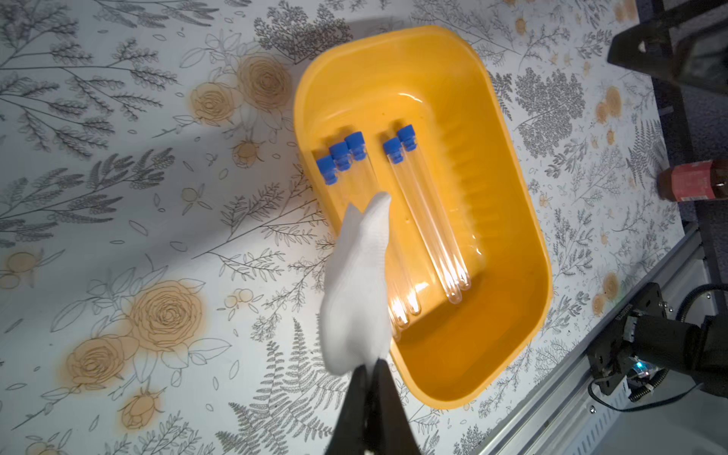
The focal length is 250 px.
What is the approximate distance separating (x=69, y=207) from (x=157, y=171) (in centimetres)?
4.9

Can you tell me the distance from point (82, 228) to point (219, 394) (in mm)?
132

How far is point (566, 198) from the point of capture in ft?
1.118

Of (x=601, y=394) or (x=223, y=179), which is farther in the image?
(x=601, y=394)

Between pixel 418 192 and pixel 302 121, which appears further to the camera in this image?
pixel 418 192

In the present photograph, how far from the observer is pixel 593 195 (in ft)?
1.200

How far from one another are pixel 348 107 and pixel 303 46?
0.058 meters

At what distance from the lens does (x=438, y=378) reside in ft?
0.649

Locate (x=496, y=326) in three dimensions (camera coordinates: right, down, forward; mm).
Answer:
(117, 85, 231)

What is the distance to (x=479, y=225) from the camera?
26.4 centimetres

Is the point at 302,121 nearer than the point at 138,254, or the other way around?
the point at 302,121

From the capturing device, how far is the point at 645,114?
0.433 meters

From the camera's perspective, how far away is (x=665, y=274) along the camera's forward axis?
1.458 ft

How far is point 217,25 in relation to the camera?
0.187m

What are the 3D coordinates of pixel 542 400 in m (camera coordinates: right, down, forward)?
(0.214, 0.201, 0.313)

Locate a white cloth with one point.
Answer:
[356,283]

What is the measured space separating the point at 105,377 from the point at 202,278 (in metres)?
0.074

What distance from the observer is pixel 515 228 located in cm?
23.4
